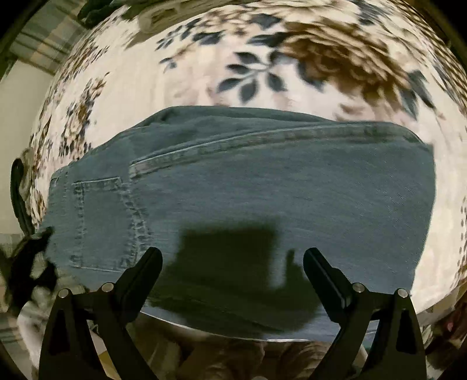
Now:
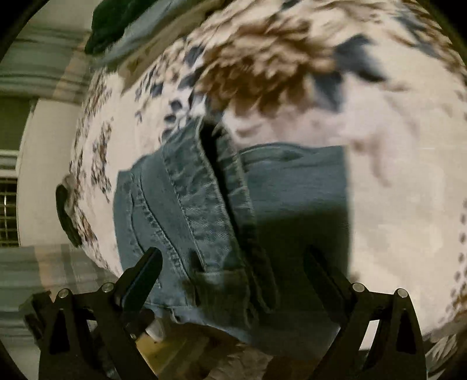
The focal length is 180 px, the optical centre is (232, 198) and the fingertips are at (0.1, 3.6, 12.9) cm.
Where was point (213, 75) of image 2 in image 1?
[306, 45]
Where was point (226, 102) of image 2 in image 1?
[326, 75]
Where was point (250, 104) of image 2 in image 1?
[354, 87]
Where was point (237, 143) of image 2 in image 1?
[340, 116]
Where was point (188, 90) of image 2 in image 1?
[267, 48]
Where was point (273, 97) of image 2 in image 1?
[373, 89]
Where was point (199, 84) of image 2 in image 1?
[285, 47]
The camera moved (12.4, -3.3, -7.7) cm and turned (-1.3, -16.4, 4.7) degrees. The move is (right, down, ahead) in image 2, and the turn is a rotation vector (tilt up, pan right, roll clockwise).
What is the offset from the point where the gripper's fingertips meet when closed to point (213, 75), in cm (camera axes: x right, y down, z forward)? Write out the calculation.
Match in image 1: (306, 45)
Lens distortion: too large to triangulate
Depth by eye ≈ 18.1 cm
Right of the camera ≈ -2.3 cm
Down from the camera ≈ -14.9 cm
From the fingertips = (right, down, depth) - fingertips = (-2.3, -14.9, 18.1) - (0.1, 3.6, 12.9) = (-2.4, -18.5, 5.2) cm
Would closing now pinch that exact spot? no
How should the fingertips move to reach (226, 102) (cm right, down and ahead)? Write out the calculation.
Match in image 1: (326, 75)
Lens distortion: too large to triangulate
Depth by eye ≈ 17.4 cm
Right of the camera ≈ -0.6 cm
Down from the camera ≈ -10.3 cm
From the fingertips = (right, down, depth) - fingertips = (-0.6, -10.3, 17.4) - (0.1, 3.6, 12.9) = (-0.7, -13.9, 4.5) cm
Would closing now pinch that exact spot? no
